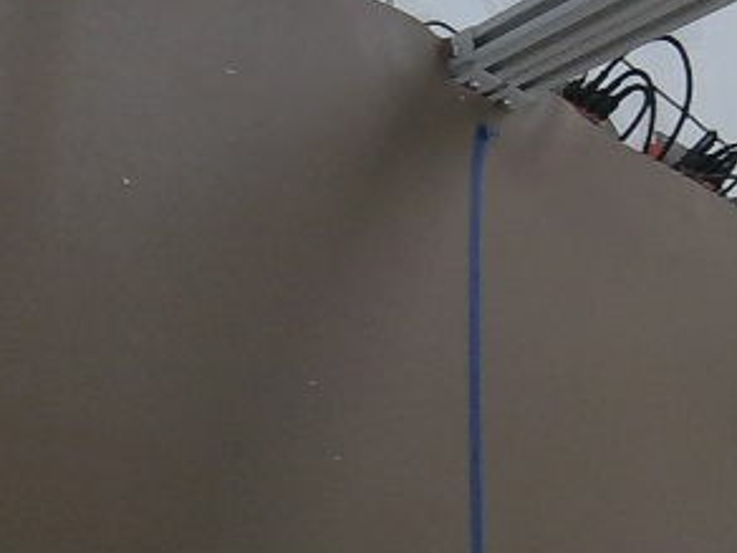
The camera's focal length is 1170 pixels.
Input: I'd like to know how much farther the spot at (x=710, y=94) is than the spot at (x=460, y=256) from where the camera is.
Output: The spot at (x=710, y=94) sits 0.477m further back.
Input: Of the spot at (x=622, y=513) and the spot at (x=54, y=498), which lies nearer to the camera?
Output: The spot at (x=54, y=498) sits closer.
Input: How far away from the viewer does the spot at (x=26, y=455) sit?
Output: I'd say 0.539m.
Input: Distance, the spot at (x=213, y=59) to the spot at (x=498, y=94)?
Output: My estimate is 0.231m.
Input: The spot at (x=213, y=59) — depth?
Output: Roughly 0.671m from the viewpoint.
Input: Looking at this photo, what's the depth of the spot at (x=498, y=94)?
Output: It's roughly 0.817m from the lens.
